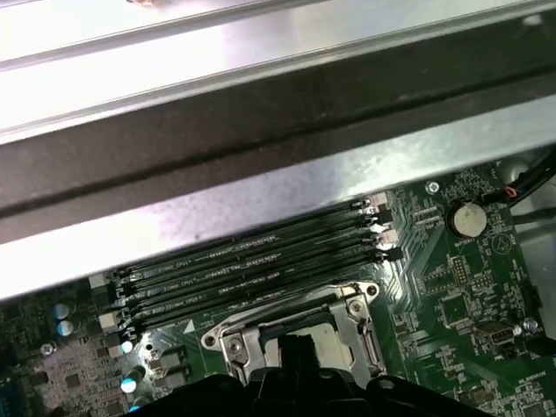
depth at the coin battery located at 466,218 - 20 centimetres
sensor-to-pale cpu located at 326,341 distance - 19 centimetres
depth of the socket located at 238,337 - 19 centimetres
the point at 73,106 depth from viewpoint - 21 centimetres
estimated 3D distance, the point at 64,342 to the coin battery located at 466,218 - 23 centimetres
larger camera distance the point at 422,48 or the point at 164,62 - The point at 164,62
